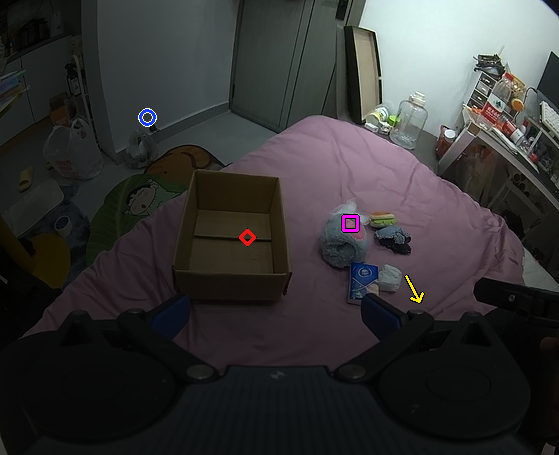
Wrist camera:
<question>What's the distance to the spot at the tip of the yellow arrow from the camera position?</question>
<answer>approximately 40.6 cm</answer>
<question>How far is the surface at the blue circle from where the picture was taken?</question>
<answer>approximately 118.1 cm</answer>
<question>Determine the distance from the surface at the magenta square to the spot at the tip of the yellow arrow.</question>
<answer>approximately 19.1 cm</answer>
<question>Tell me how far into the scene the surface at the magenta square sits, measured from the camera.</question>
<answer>approximately 42.1 cm</answer>
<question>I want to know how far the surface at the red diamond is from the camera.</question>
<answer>approximately 44.8 cm</answer>
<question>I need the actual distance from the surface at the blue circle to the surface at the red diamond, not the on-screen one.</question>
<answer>approximately 116.3 cm</answer>
